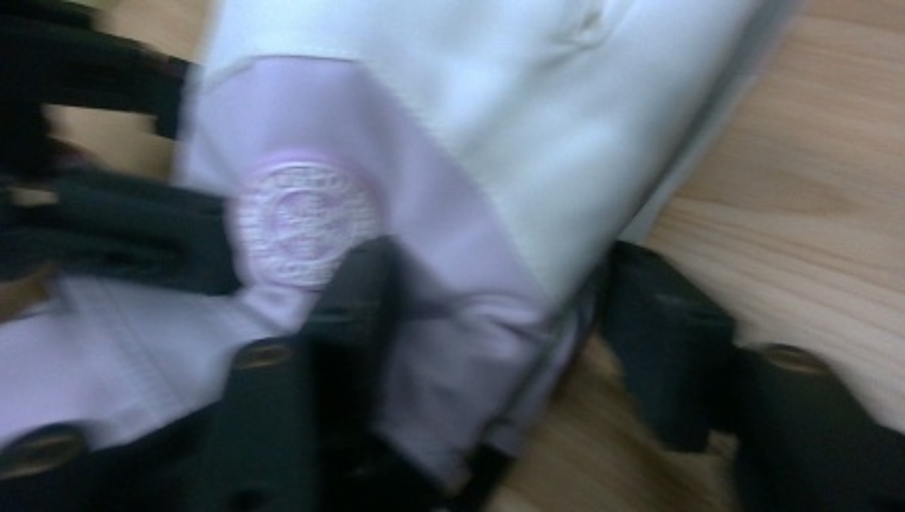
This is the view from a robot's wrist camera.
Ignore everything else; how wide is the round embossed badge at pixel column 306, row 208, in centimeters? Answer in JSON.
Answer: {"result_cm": 2.6}
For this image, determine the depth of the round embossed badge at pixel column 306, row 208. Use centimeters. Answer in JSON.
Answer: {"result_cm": 8.8}
